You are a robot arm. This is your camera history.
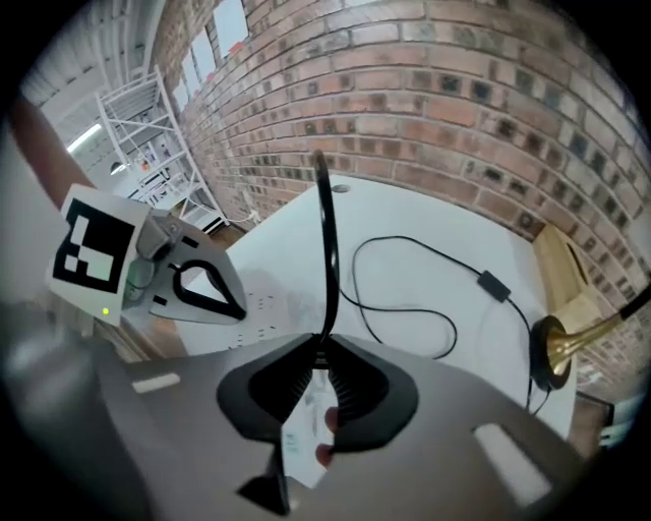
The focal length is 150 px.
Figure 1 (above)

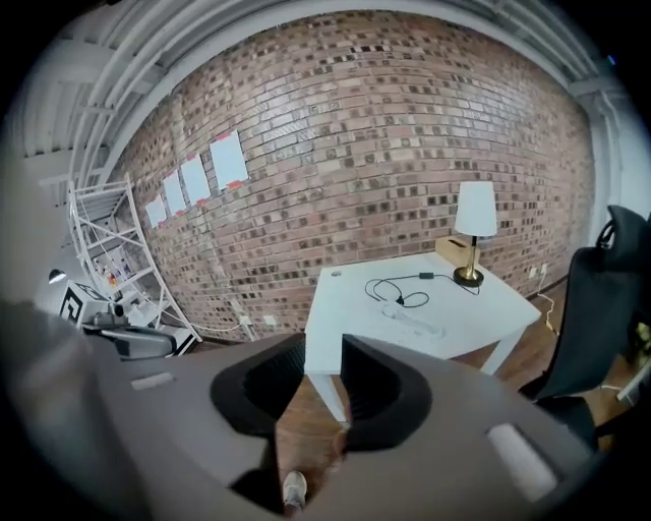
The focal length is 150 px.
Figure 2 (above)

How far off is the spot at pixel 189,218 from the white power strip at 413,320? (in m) 1.376m
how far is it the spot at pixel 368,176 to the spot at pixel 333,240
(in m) Close to 0.376m.
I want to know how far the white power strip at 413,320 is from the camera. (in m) The white power strip at 413,320 sits about 0.390m away.
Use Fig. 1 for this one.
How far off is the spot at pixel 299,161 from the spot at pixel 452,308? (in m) It comes to 0.655m.
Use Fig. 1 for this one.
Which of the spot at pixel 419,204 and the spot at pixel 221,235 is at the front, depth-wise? I'd say the spot at pixel 419,204.
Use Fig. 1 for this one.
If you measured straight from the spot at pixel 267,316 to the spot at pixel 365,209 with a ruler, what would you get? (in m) About 0.307m, straight-line.
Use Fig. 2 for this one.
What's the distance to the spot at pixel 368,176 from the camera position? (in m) 0.683m from the camera.
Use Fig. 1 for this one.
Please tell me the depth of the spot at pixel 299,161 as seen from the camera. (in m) Somewhere near 0.550m.
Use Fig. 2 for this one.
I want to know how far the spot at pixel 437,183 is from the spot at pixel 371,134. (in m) I'd say 0.417m.
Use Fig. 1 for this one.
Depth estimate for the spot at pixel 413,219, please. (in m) It's roughly 0.311m from the lens.
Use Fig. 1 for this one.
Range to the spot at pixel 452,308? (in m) It's roughly 0.179m from the lens.
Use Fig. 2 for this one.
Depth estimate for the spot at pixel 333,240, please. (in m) I'd estimate 0.828m.
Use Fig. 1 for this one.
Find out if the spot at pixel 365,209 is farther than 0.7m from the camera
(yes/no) No.
